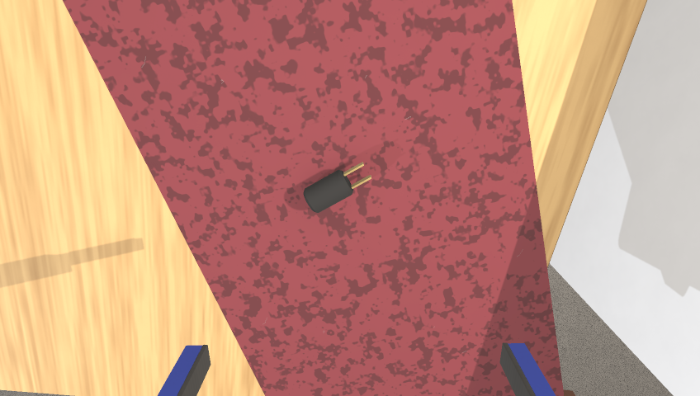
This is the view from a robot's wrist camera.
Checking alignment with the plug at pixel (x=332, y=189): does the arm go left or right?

Going by the photo, left.

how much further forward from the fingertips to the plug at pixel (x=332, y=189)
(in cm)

18.4 cm along the approach axis.

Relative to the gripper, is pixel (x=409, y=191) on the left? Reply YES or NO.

NO

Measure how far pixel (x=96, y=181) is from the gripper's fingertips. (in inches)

That's about 11.5 in.

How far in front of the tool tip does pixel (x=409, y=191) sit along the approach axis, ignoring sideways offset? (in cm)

20.8 cm.

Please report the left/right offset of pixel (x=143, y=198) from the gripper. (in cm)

Probably 17.8 cm left.

